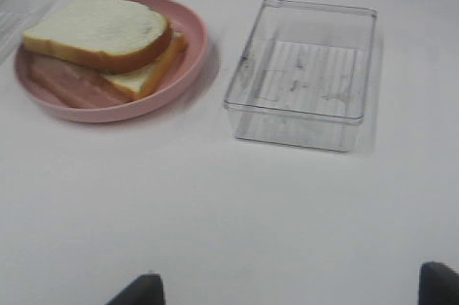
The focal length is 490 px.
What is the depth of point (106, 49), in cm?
48.7
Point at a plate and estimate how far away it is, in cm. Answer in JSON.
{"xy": [186, 22], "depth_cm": 57.8}
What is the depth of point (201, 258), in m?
0.396
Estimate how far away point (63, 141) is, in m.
0.480
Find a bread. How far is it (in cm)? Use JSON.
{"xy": [100, 32], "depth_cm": 50.4}
